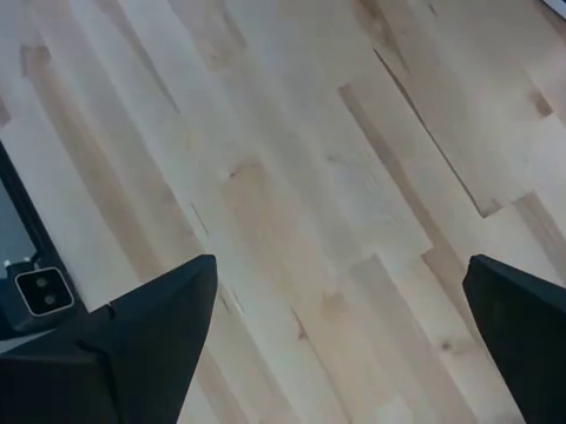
Give me the direct distance from point (39, 157) to point (10, 137). Measure in centimetres. Answer in JSON.
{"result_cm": 4.3}
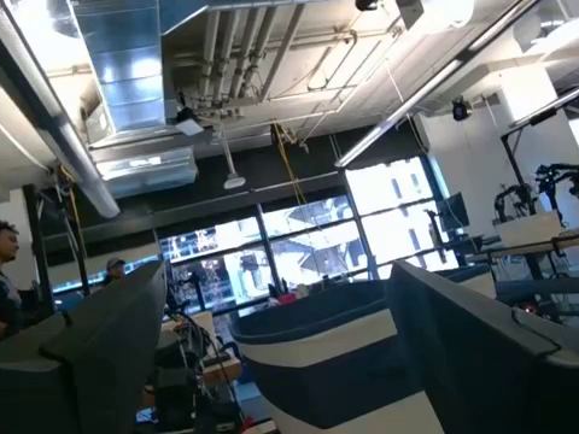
Give me the direct distance from point (516, 334) to point (519, 110). Measure in centimetres. Answer in JSON.
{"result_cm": 527.4}
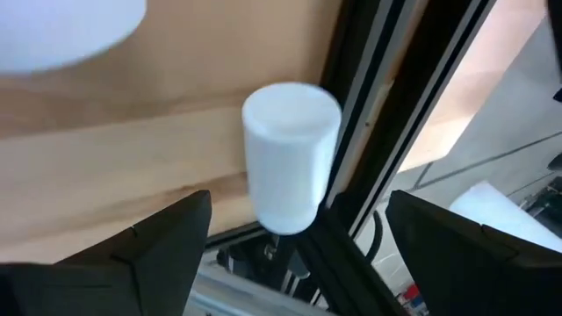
Give me the direct distance from point (331, 38) to point (152, 242). Measure in centimetres. Answer in JSON.
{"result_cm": 12.2}
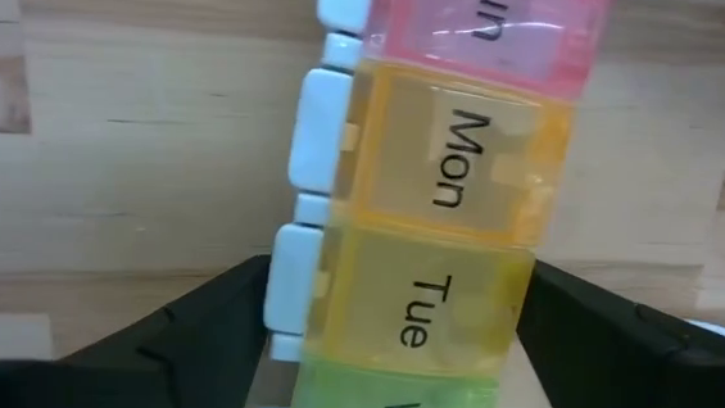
Give me the direct distance from point (195, 189) to point (694, 200). Measure in centimetres. Answer in JSON.
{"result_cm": 15.6}
